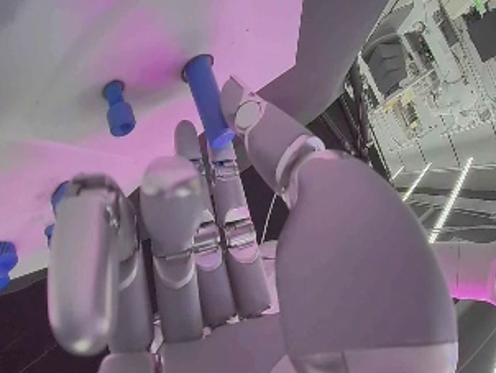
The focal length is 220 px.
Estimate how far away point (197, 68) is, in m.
0.12
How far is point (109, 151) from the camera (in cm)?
13.4
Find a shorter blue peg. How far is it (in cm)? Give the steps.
Position in the image: (117, 105)
Opposite edges: (111, 81), (125, 135)
Size in pixels = √((125 - 111)² + (135 - 81)²) = 56 px
Physical size ≈ 2.4 cm
Depth = focal length × physical size / size in pixels = 220 × 2.4 / 56 = 9.4 cm
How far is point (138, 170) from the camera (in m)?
0.19
